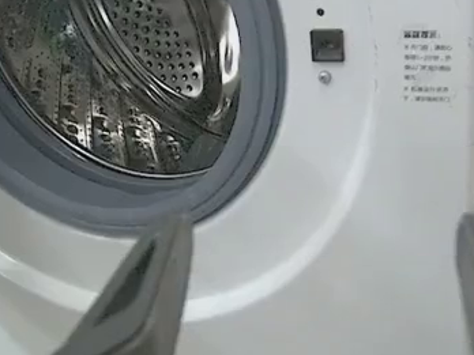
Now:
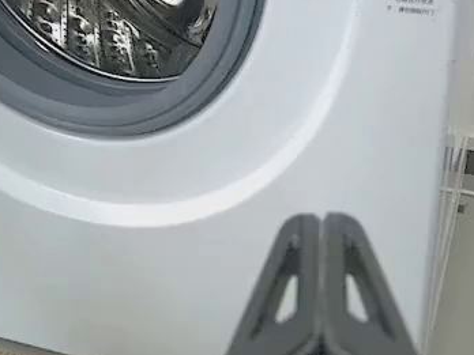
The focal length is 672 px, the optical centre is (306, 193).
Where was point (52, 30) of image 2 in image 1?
[77, 131]
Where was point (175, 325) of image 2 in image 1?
out of view
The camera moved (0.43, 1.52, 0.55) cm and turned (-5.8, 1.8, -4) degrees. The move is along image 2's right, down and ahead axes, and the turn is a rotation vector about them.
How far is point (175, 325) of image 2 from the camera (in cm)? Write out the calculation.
In image 1: out of view, so can't triangulate
Depth ≈ 64.5 cm
